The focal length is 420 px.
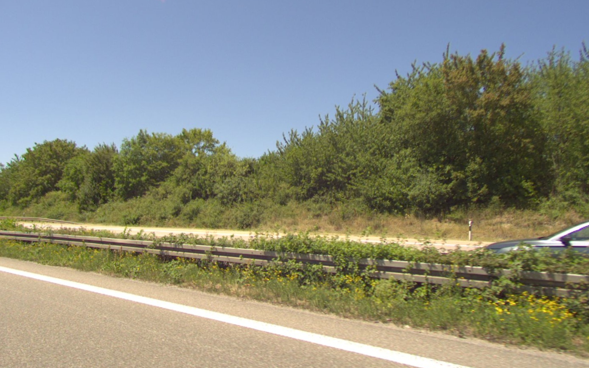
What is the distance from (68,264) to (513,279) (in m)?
10.6

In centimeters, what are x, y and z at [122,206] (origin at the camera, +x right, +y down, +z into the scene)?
(-2107, 266, 4963)

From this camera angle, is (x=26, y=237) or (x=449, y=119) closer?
(x=26, y=237)

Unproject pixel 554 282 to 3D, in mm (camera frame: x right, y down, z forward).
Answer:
(3277, 1226, 5759)

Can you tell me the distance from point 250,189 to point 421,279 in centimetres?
3279

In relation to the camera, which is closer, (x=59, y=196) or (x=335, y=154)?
(x=335, y=154)

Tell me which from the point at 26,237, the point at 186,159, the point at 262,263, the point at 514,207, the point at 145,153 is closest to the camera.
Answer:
the point at 262,263

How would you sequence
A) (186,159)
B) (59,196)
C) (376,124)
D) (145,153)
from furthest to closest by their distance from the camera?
(59,196) > (145,153) > (186,159) > (376,124)

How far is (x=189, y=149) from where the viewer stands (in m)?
53.4

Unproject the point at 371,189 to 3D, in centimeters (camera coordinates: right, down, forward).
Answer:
(565, 39, 3251)

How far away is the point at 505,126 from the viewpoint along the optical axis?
3085cm

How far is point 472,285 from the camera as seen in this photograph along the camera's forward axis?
6169 millimetres

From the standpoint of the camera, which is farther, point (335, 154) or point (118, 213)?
point (118, 213)

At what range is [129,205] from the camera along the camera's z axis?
157 feet

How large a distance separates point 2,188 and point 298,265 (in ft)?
268

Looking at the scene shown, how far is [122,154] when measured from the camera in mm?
50253

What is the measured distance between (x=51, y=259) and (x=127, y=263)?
2541 millimetres

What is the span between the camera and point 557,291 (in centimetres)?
569

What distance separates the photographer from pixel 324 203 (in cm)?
3437

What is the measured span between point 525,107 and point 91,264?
25081 millimetres

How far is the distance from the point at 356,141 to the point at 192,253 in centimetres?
2610

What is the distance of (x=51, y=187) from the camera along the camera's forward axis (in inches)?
2492

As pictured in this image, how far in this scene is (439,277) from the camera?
21.3 ft
